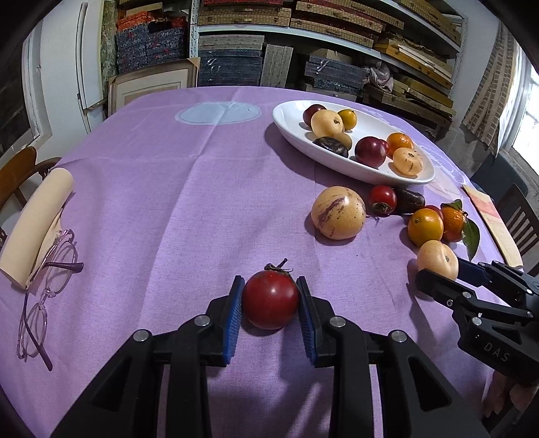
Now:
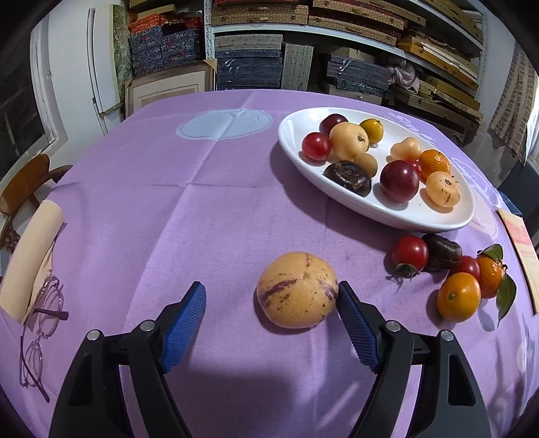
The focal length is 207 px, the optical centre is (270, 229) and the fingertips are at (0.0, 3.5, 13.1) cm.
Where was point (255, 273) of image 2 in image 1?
[270, 212]
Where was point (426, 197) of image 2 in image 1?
[394, 168]
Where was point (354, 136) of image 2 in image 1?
[331, 120]
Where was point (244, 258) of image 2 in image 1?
[258, 203]
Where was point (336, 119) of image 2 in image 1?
[317, 108]
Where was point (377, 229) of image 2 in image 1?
[355, 184]
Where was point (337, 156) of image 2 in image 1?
[319, 135]
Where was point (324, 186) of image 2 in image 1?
[313, 152]
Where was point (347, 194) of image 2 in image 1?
[332, 155]
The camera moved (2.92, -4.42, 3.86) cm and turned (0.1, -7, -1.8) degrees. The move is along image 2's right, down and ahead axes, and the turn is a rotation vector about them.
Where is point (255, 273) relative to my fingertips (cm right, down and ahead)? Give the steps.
Same point in image 1: (270, 212)
Lens distortion: small
Corrected for the turn = (270, 212) rotated by (-0.1, 7, 1.8) degrees = (296, 213)
Shift in y = 213 - 273 = -60 px
Pixels from centre = 213 - 229 = -16 px
Depth = (focal length * move down - pixels from centre * move ahead) / shift = (207 * (-4.42) - (-16) * 3.86) / (-60) = (-914.94 - (-61.76)) / (-60) = -853.18 / (-60) = 14.2 cm
Right of the camera = (x - centre x) * depth / focal length = (255 - 270) * 14.2 / 207 = -1.0 cm
Down from the camera = (y - centre y) * depth / focal length = (273 - 229) * 14.2 / 207 = 3.0 cm
From the fingertips = (right, down, depth) - fingertips = (-1.0, 3.0, 14.2) - (0.0, 3.5, 13.1) = (-1.0, -0.5, 1.1) cm
Would closing now pinch that exact spot? maybe
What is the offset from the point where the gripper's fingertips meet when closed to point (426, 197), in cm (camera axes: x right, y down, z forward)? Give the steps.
Same point in image 1: (394, 168)
Lens distortion: too large to triangulate
Estimated depth ≈ 18.6 cm
Right of the camera ≈ 17.8 cm
Down from the camera ≈ -3.7 cm
From the fingertips = (right, down, depth) - fingertips = (17.8, -3.7, 18.6) - (0.0, 3.5, 13.1) = (17.8, -7.2, 5.5) cm
Would closing now pinch that exact spot? no
